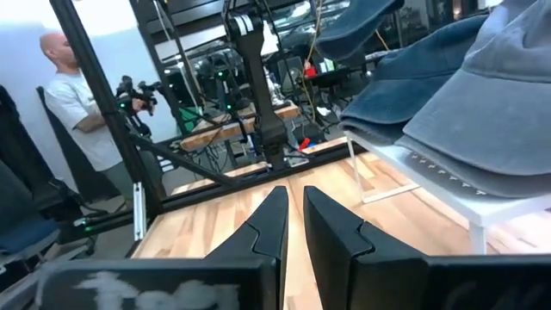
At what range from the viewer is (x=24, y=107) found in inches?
122.41

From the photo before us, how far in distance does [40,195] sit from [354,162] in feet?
2.673

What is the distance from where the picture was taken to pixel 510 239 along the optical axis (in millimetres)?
369

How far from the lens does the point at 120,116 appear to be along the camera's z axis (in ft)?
2.309

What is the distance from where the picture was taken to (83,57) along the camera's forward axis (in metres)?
0.664

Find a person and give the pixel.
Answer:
(74, 95)

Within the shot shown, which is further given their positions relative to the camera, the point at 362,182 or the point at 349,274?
the point at 362,182

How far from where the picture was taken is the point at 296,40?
4.081m

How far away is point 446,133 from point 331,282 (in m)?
0.197

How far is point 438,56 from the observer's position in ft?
1.126

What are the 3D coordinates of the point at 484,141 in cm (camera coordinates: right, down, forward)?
(15.2, -0.9, 20.1)

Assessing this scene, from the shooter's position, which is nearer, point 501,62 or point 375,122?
point 501,62

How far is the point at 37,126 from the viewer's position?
10.468ft

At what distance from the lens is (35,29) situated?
120.90 inches

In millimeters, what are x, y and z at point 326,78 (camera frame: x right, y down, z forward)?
(741, -1086, 4008)

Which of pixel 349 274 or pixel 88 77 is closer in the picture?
pixel 349 274

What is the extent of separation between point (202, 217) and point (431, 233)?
0.500 metres

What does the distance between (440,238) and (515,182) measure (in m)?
0.246
